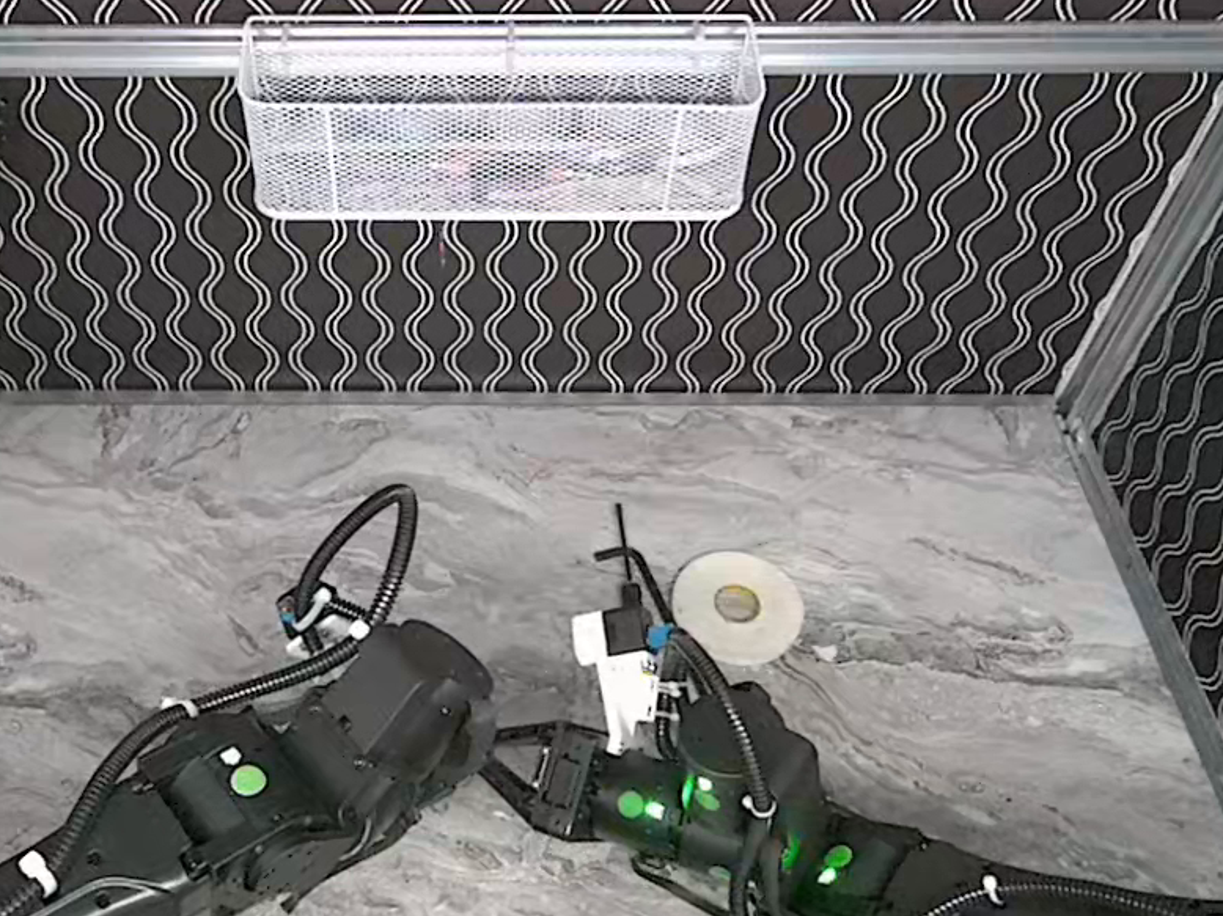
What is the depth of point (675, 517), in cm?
112.9
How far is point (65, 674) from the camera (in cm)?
102.1
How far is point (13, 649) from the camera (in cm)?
103.4
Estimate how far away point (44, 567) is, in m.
1.096
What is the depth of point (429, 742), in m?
0.568
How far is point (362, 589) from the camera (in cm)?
108.2
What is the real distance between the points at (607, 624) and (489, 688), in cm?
16.6
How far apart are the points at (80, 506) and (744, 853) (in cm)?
75.5
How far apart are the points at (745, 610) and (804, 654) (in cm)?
6.4
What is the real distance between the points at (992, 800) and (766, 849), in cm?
43.5
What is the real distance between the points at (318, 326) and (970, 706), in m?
0.712
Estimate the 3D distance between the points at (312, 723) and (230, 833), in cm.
8.1
